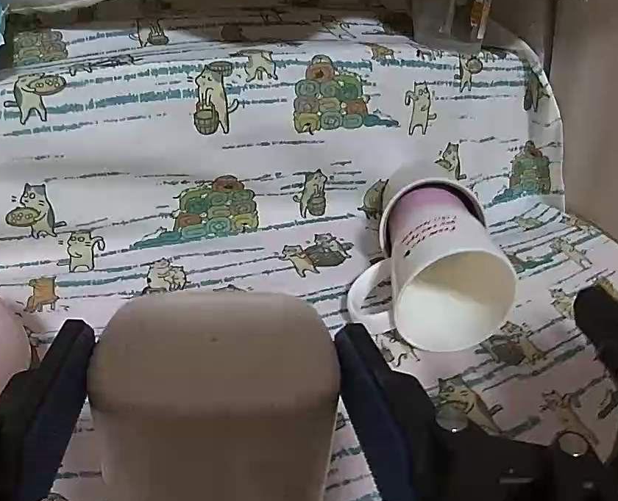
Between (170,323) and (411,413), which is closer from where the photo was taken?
(411,413)

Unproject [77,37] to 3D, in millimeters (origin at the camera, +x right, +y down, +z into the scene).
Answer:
(-198, -189, 329)

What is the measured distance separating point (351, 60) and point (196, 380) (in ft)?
1.049

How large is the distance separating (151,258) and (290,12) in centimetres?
29.1

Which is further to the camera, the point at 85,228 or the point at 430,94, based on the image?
the point at 430,94

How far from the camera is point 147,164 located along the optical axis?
0.320 m

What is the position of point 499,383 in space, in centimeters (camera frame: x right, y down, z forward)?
(12.3, 8.4, 26.1)

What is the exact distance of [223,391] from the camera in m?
0.103

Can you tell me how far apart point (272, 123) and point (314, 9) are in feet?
0.636

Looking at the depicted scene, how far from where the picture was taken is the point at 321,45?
14.14 inches

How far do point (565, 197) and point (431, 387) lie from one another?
1.180 feet

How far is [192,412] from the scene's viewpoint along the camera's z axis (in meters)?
0.097

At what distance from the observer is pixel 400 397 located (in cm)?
8.9

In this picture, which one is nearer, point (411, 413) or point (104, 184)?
point (411, 413)

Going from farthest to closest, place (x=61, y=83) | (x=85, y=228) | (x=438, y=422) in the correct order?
(x=85, y=228), (x=61, y=83), (x=438, y=422)

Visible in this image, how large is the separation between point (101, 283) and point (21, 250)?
0.079m

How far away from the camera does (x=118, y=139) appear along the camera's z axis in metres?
0.298

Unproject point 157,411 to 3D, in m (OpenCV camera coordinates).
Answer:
(-0.033, 0.038, 0.095)

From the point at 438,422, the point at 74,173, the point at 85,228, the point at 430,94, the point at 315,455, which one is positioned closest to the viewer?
the point at 438,422

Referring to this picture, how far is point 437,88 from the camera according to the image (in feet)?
1.326

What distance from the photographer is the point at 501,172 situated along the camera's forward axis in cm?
50.3

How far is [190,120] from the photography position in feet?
1.031

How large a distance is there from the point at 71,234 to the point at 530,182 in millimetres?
519
